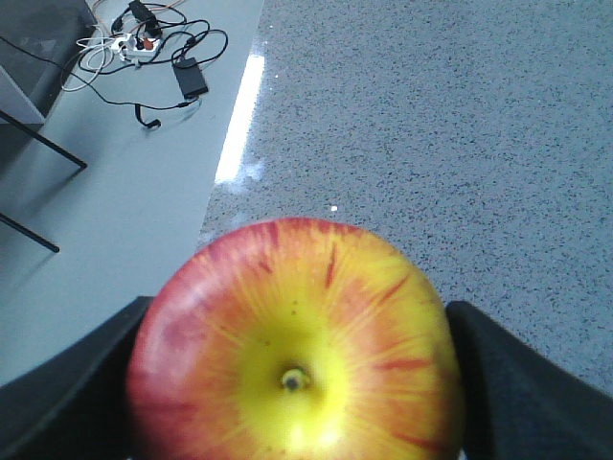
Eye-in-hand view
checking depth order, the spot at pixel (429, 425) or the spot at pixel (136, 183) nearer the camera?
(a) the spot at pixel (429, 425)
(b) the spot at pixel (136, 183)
(a)

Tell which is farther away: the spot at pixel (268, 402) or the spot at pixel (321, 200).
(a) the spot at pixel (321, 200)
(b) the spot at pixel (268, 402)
(a)

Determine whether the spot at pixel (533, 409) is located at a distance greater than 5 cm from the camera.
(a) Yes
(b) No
(a)

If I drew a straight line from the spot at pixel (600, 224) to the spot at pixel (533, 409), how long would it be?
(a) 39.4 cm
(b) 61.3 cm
(a)

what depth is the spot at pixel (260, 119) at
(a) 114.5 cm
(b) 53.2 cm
(b)

